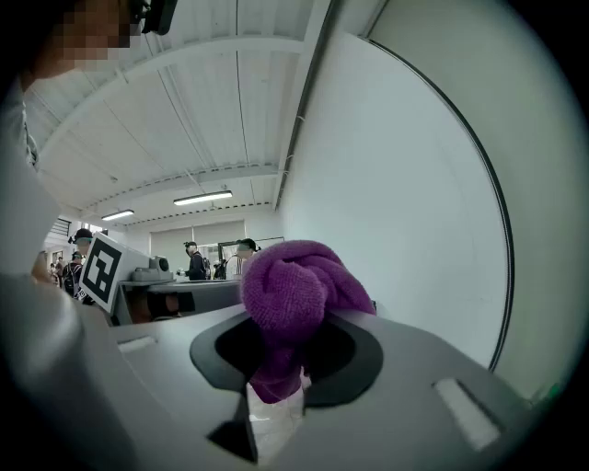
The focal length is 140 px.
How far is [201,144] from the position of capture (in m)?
1.573

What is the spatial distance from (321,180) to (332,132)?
0.456 metres

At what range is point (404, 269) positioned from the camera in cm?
55.3

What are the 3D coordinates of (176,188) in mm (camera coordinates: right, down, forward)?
(-2239, -874, 2080)

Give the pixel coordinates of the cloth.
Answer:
[296,287]

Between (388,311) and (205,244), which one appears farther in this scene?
(205,244)

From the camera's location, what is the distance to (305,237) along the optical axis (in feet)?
7.007

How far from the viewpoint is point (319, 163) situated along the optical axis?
125.3 cm

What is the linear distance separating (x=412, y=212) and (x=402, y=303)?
0.456 m

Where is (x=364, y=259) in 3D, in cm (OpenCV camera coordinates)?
(45.8, 16.8, 85.0)

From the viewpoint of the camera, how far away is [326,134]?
1020 mm

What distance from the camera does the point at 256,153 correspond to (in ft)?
6.761

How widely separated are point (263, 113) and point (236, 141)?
1.942ft

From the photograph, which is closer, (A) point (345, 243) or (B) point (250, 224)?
(A) point (345, 243)

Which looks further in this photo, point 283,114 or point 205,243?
point 205,243

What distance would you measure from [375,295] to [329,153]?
1127 mm

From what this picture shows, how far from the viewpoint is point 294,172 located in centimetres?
211.2

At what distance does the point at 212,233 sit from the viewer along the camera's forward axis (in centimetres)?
416.2
